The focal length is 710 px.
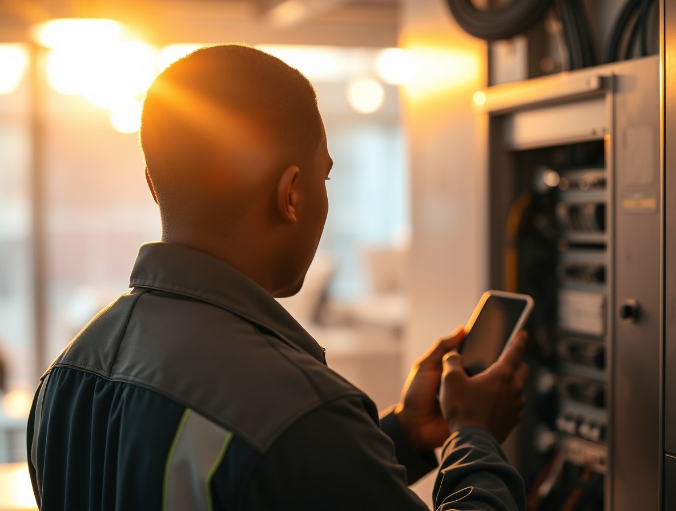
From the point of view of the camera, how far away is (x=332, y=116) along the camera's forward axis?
7801 millimetres

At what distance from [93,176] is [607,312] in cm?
503

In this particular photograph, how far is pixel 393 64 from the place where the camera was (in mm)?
7012

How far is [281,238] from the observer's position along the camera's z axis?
38.7 inches

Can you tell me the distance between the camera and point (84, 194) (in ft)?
18.9

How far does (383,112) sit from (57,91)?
3.63 m

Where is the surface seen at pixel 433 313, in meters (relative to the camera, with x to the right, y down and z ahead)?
(0.32, 0.20, 2.37)

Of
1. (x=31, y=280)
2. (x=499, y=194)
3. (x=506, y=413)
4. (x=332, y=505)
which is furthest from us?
(x=31, y=280)

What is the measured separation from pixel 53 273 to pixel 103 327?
4840mm

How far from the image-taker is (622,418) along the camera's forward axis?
152 centimetres

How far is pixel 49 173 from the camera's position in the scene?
5566 millimetres

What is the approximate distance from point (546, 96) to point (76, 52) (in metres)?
3.39

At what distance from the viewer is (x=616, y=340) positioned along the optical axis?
5.03ft

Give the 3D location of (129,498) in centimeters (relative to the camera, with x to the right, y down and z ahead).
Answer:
(-24, 28, 83)

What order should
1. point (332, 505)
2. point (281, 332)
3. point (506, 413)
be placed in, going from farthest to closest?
point (506, 413) → point (281, 332) → point (332, 505)

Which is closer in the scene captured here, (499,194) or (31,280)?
(499,194)

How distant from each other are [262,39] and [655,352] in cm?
418

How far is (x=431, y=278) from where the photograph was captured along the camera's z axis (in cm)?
236

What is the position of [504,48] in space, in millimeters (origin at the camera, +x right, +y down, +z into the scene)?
(456, -567, 1939)

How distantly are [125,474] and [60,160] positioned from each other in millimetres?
5323

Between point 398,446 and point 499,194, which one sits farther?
point 499,194

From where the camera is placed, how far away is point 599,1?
5.66 ft
